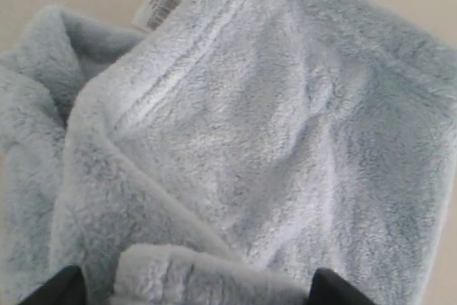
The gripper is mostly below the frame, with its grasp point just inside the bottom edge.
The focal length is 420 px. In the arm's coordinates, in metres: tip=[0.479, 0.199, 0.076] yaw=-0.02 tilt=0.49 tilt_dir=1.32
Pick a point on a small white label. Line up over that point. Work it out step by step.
Small white label: at (159, 9)
Where the gripper would land: (199, 297)
Error right in the image ≈ -0.012 m
Error up in the image ≈ 0.129 m
Image right, in the arm's axes = (cos(yaw), sin(yaw)) = (cos(-0.02), sin(-0.02)) = (1.000, -0.020)
Image up, in the arm's axes = (-sin(yaw), cos(yaw)) = (0.020, 1.000)
Move = error right × image right + error up × image up = -0.012 × (1.000, -0.020) + 0.129 × (0.020, 1.000) = (-0.009, 0.129) m
Target = tip + move = (0.479, 0.199) + (-0.009, 0.129) = (0.470, 0.328) m
Distance to move = √((-0.009)² + 0.129²) = 0.129 m
Lined up before the move (within 0.02 m)? 0.129 ≥ 0.02, so no
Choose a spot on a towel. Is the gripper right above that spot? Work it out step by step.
Towel: at (212, 168)
Where the gripper would land: (199, 297)
Error right in the image ≈ 0.015 m
Error up in the image ≈ 0.049 m
Image right, in the arm's axes = (cos(yaw), sin(yaw)) = (cos(-0.02), sin(-0.02)) = (1.000, -0.020)
Image up, in the arm's axes = (-sin(yaw), cos(yaw)) = (0.020, 1.000)
Move = error right × image right + error up × image up = 0.015 × (1.000, -0.020) + 0.049 × (0.020, 1.000) = (0.016, 0.049) m
Target = tip + move = (0.479, 0.199) + (0.016, 0.049) = (0.495, 0.248) m
Distance to move = √(0.016² + 0.049²) = 0.052 m
Lined up (within 0.02 m)? 0.052 ≥ 0.02, so no
